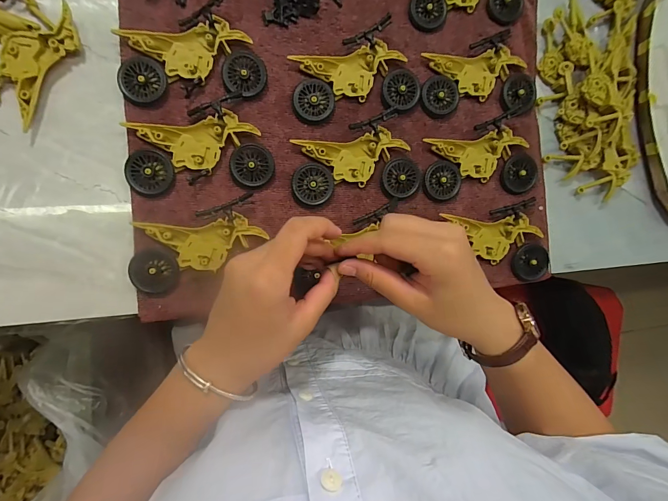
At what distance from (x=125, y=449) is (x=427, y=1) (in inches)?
17.72

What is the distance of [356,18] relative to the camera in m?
0.32

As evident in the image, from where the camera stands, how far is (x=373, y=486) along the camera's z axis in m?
0.17

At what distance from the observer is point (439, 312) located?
0.725 feet

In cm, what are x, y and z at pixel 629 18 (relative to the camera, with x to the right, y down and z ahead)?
(31.6, -24.8, 36.4)

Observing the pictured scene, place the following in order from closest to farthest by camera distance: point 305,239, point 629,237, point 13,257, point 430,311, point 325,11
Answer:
point 305,239
point 430,311
point 13,257
point 325,11
point 629,237

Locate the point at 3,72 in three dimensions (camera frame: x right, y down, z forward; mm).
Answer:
(-258, -139, 266)

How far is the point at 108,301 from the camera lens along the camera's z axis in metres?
0.29

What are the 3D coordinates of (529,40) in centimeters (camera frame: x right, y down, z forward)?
(20.3, -21.8, 35.3)

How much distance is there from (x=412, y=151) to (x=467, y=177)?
0.06 m

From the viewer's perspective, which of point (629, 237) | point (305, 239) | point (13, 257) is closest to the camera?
point (305, 239)

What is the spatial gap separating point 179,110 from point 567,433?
0.41 m

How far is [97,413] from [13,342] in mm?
259

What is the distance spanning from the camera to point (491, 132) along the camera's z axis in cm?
33.3

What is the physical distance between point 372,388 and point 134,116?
29.6 cm

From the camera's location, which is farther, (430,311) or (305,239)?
(430,311)

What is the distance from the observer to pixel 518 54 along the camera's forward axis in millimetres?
342

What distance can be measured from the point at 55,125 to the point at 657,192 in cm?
59.4

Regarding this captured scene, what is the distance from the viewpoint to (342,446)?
19.4cm

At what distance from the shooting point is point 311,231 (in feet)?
0.67

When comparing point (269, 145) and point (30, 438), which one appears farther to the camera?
point (30, 438)

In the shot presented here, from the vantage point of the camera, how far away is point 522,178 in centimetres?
34.0

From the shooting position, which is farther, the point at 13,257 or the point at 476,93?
the point at 476,93
